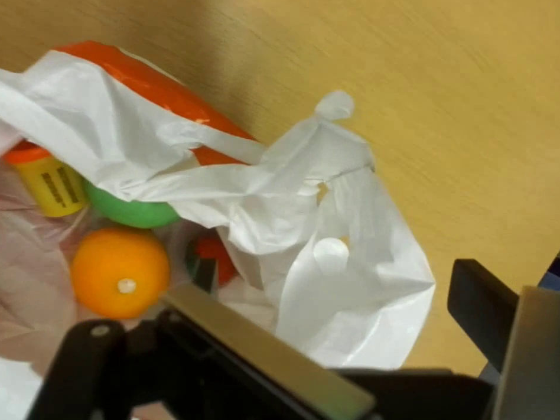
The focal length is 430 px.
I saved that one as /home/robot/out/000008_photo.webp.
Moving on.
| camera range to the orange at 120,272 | 313 mm. |
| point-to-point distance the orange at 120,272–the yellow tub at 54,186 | 76 mm. |
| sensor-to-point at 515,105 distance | 461 mm. |
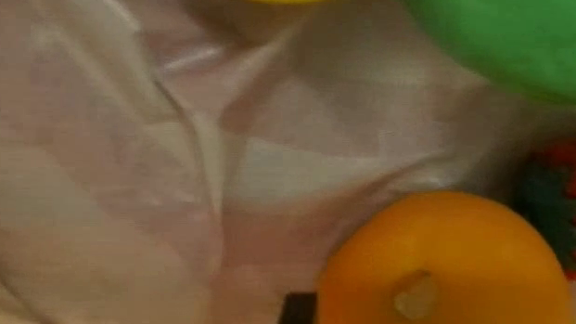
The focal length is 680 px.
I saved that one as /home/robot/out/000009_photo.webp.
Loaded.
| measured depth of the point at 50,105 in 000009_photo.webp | 168 mm. |
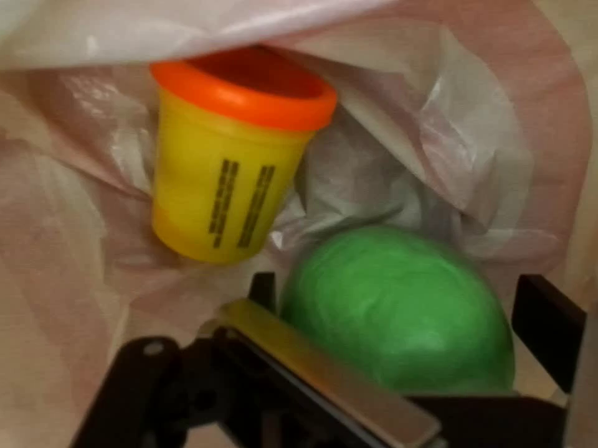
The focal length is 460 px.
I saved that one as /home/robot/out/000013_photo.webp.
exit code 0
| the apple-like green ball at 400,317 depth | 125 mm. |
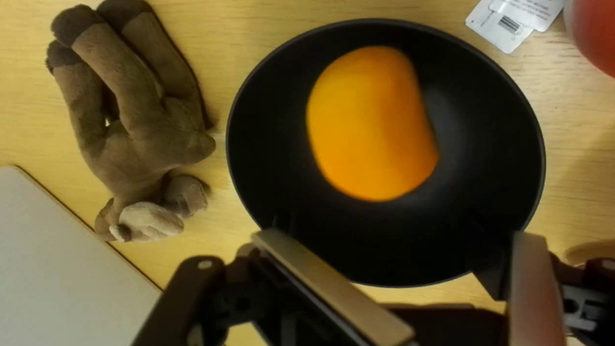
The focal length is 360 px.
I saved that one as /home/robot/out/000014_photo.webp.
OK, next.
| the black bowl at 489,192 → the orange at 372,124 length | 100 mm. |
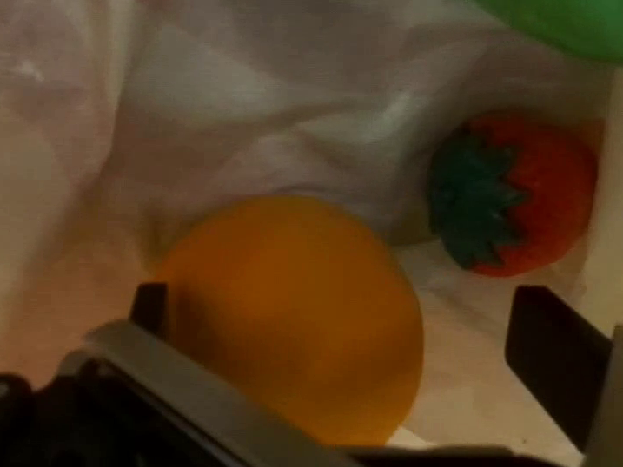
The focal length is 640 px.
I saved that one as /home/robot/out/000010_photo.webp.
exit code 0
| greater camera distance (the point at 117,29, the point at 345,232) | The point at 345,232. |
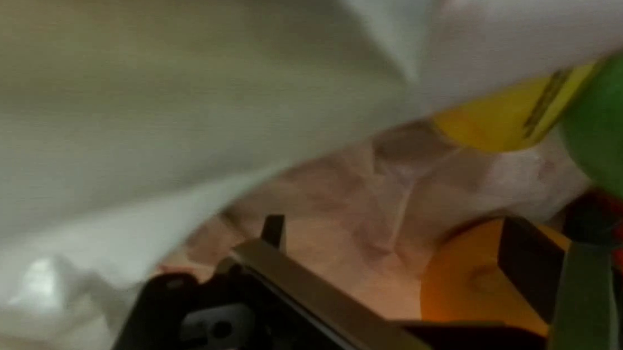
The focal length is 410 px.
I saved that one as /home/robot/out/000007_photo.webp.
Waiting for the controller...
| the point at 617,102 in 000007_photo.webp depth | 108 mm. |
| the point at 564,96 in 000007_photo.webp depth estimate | 114 mm. |
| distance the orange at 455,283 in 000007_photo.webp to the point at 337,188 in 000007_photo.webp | 67 mm. |
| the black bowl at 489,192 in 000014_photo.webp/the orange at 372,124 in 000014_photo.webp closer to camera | The orange. |
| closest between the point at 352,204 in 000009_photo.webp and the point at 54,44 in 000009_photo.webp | The point at 54,44 in 000009_photo.webp. |
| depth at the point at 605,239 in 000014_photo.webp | 246 mm. |
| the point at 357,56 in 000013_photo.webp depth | 126 mm. |
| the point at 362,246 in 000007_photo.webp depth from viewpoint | 188 mm. |
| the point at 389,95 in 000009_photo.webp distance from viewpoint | 186 mm. |
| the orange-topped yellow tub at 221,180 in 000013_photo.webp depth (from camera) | 119 mm. |
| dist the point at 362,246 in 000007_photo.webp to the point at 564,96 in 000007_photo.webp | 104 mm. |
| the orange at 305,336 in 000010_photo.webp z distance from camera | 149 mm. |
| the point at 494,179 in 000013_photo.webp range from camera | 159 mm. |
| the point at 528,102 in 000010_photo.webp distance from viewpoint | 171 mm. |
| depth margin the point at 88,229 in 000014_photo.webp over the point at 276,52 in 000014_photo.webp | 250 mm. |
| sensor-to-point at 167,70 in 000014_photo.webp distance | 255 mm. |
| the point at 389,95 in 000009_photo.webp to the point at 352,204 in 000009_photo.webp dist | 35 mm. |
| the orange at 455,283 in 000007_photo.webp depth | 175 mm. |
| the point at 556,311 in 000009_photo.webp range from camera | 170 mm. |
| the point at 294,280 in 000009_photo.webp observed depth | 210 mm. |
